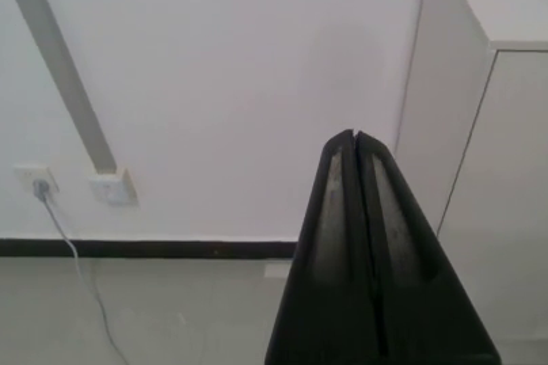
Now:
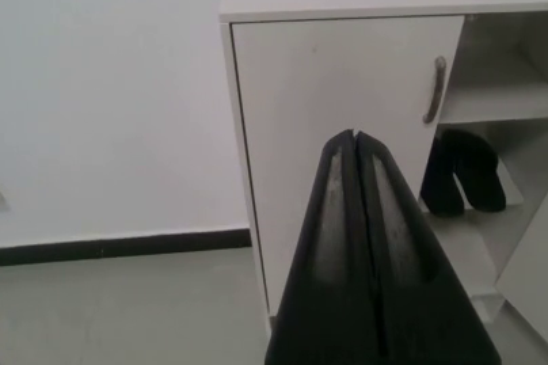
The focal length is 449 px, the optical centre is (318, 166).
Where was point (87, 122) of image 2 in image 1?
[236, 127]
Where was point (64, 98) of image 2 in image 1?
[220, 102]
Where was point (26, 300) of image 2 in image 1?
[145, 294]
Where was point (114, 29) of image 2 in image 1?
[286, 37]
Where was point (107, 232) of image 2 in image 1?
[227, 234]
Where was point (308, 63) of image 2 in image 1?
out of view
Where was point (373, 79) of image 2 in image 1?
out of view
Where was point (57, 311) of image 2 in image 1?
[175, 308]
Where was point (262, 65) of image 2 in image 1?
[514, 96]
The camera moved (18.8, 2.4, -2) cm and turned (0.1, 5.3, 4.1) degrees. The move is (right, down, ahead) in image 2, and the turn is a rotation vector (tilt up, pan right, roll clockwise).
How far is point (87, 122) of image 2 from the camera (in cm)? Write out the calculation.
Match in image 1: (236, 127)
Lens distortion: small
Without the rotation = (236, 127) rotated by (-0.1, -5.3, -4.1) degrees = (190, 135)
Disparity in x = 190 − 87 = 103 px
Pixels from centre = 190 − 318 = -128 px
Depth = (focal length × move right − pixels from centre × move ahead) / disparity = (449 × 18.8 − (-128) × (-2)) / 103 = (8441.2 − 256) / 103 = 8185.2 / 103 = 79.5 cm
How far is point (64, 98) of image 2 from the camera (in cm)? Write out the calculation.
Match in image 1: (220, 102)
Lens distortion: small
Without the rotation = (220, 102) rotated by (-0.1, -5.3, -4.1) degrees = (171, 110)
Disparity in x = 171 − 64 = 107 px
Pixels from centre = 171 − 318 = -147 px
Depth = (focal length × move right − pixels from centre × move ahead) / disparity = (449 × 18.8 − (-147) × (-2)) / 107 = (8441.2 − 294) / 107 = 8147.2 / 107 = 76.1 cm
